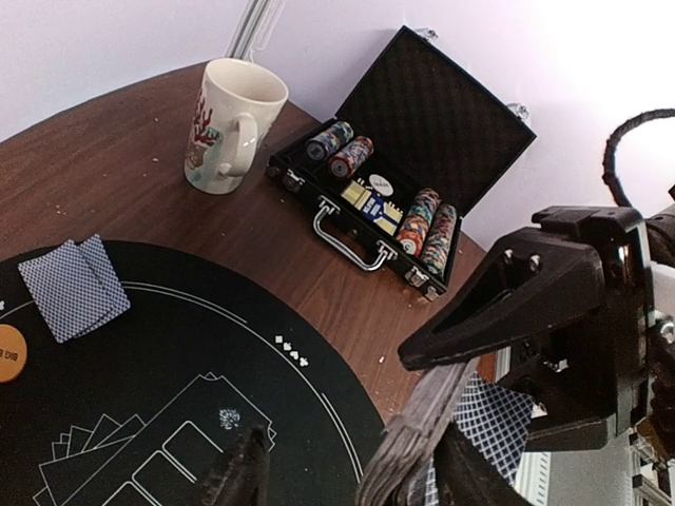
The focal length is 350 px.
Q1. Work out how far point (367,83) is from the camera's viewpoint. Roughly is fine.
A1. approx. 0.56 metres

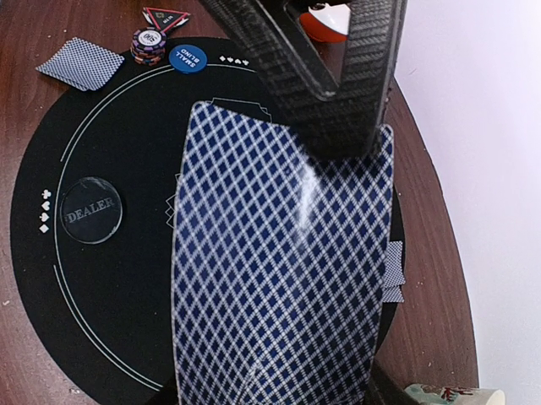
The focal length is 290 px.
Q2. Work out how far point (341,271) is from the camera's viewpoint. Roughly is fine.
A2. approx. 0.07 metres

